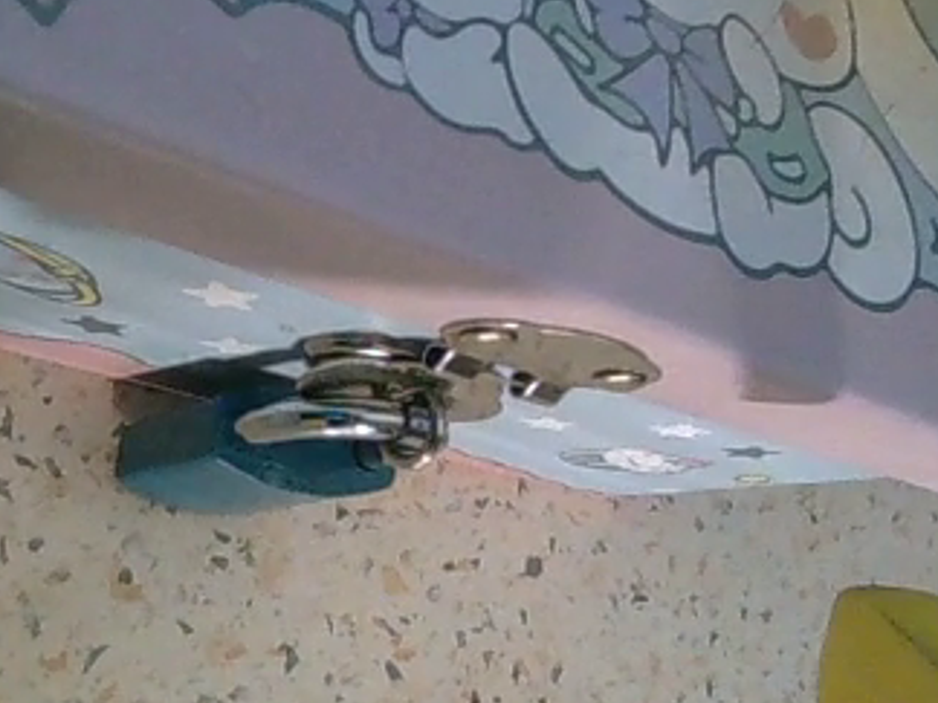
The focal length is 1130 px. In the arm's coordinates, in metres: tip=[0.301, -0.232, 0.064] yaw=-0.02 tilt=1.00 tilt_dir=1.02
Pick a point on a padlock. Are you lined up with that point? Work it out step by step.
Padlock: at (241, 432)
Going straight down, the gripper lands at: (112, 636)
Error right in the image ≈ 0.001 m
Error up in the image ≈ 0.021 m
Image right, in the arm's axes = (cos(yaw), sin(yaw)) = (cos(-0.02), sin(-0.02)) = (1.000, -0.020)
Image up, in the arm's axes = (-sin(yaw), cos(yaw)) = (0.020, 1.000)
Move = error right · image right + error up · image up = 0.001 · (1.000, -0.020) + 0.021 · (0.020, 1.000) = (0.001, 0.021) m
Goal = tip + move = (0.301, -0.232) + (0.001, 0.021) = (0.302, -0.211) m
Length of the move = √(0.001² + 0.021²) = 0.021 m
Lined up (within 0.02 m)? 0.021 ≥ 0.02, so no
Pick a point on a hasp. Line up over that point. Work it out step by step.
Hasp: at (537, 365)
Going straight down, the gripper lands at: (112, 636)
Error right in the image ≈ 0.010 m
Error up in the image ≈ 0.023 m
Image right, in the arm's axes = (cos(yaw), sin(yaw)) = (cos(-0.02), sin(-0.02)) = (1.000, -0.020)
Image up, in the arm's axes = (-sin(yaw), cos(yaw)) = (0.020, 1.000)
Move = error right · image right + error up · image up = 0.010 · (1.000, -0.020) + 0.023 · (0.020, 1.000) = (0.010, 0.023) m
Goal = tip + move = (0.301, -0.232) + (0.010, 0.023) = (0.311, -0.209) m
Length of the move = √(0.010² + 0.023²) = 0.025 m
Lined up to begin with (within 0.02 m)? 0.025 ≥ 0.02, so no
